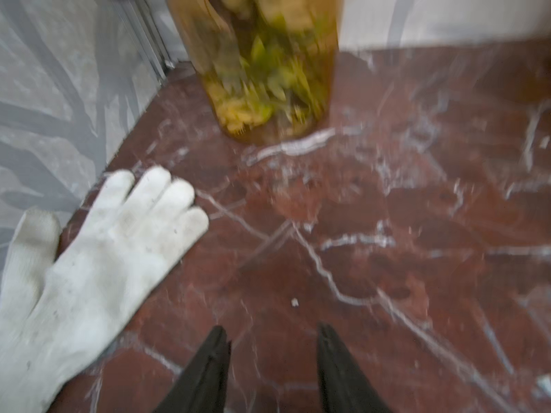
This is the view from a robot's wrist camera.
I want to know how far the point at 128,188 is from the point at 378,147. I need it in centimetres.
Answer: 25.4 cm
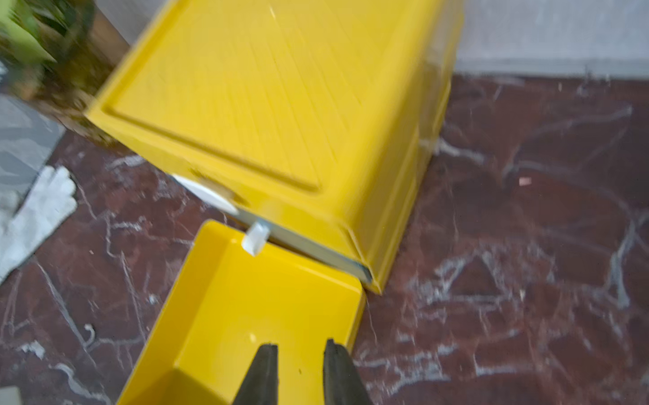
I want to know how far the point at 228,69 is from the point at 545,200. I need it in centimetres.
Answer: 32.1 cm
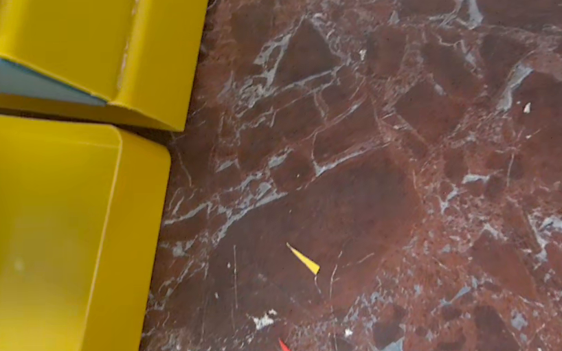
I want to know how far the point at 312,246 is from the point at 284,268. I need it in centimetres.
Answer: 2.2 cm
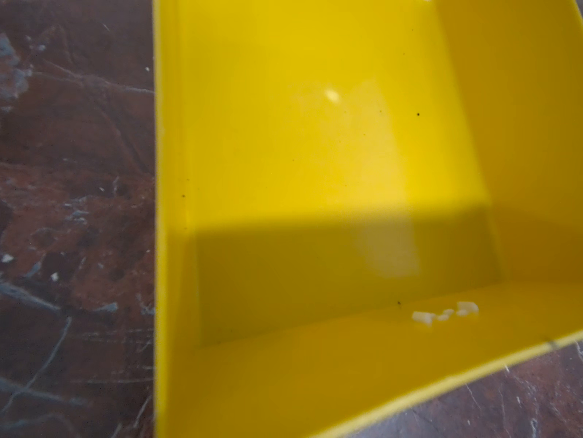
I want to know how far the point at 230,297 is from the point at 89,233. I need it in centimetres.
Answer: 5.9 cm
